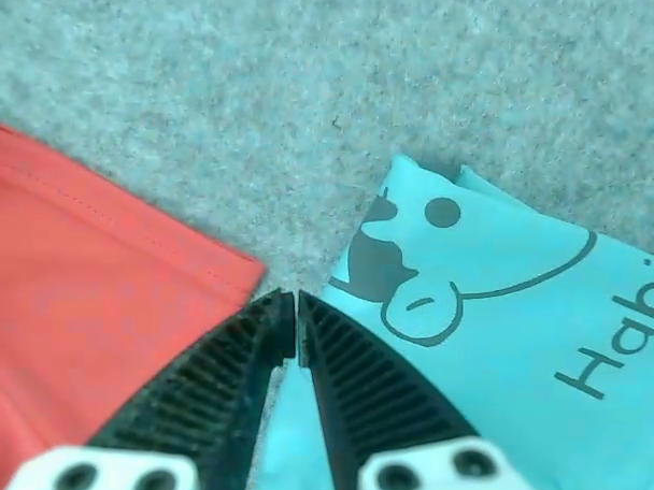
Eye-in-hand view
Prompt: Taking 300 millimetres as the threshold, is the red shirt at [80, 301] beyond it from the camera? Return a boolean.
Response: false

Prompt: Find the real distance, not the image one, between pixel [219, 117] and the teal shirt at [499, 301]. (Unit: millimeters)
Response: 110 millimetres

Prompt: What's the z-distance of the teal shirt at [499, 301] from the camera? (Unit: millimeters)
Response: Maybe 164 millimetres.

